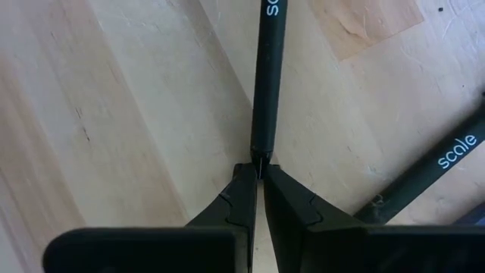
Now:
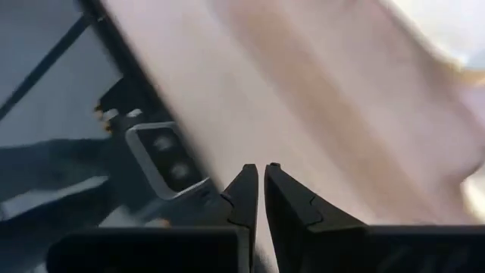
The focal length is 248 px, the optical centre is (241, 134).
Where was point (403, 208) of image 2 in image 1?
out of view
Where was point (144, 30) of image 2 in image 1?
out of view
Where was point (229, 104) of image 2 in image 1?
out of view
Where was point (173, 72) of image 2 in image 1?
out of view
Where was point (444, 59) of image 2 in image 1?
out of view
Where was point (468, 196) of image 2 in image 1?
out of view
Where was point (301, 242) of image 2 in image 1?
on the gripper
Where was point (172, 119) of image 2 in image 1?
out of view
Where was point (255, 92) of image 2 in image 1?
out of view
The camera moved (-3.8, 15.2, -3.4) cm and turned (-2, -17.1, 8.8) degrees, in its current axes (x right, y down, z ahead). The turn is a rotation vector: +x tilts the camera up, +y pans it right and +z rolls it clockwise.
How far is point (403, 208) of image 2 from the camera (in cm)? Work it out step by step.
Same point in image 1: out of view, so can't triangulate
Depth by eye ≈ 13.2 cm
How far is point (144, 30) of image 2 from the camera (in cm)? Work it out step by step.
Same point in image 1: out of view, so can't triangulate
Depth by eye ≈ 17.6 cm
